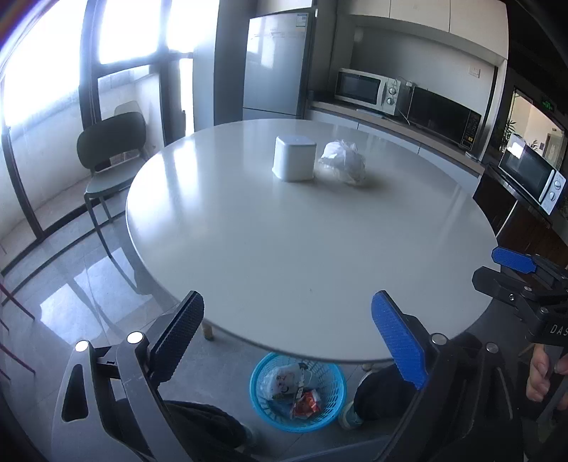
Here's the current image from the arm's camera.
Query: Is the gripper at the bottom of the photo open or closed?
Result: It is open.
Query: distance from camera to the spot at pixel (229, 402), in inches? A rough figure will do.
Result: 24
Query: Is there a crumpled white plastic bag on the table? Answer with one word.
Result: Yes
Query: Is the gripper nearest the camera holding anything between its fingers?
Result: No, it's empty.
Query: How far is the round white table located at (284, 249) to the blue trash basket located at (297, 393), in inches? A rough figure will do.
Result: 22
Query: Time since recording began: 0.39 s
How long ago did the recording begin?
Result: 0.39 s ago
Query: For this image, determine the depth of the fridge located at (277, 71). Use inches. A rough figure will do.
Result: 45
